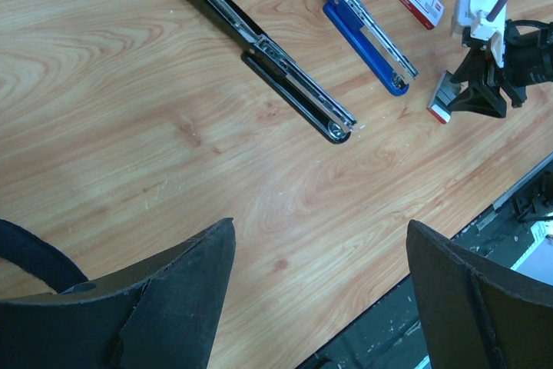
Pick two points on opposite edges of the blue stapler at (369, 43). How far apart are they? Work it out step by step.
True size ≈ 3.9 cm
Edges: (358, 53), (383, 32)
Apparent size = sqrt((383 - 358)^2 + (53 - 32)^2) = 33 px
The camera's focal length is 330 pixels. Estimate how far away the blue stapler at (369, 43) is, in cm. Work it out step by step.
Depth = focal length * true size / apparent size = 330 * 3.9 / 33 = 39.0 cm
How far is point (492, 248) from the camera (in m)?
0.543
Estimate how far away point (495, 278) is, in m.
0.084
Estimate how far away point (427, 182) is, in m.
0.482
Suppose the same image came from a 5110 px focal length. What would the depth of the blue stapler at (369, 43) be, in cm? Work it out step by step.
Depth = focal length * true size / apparent size = 5110 * 3.9 / 33 = 603.9 cm
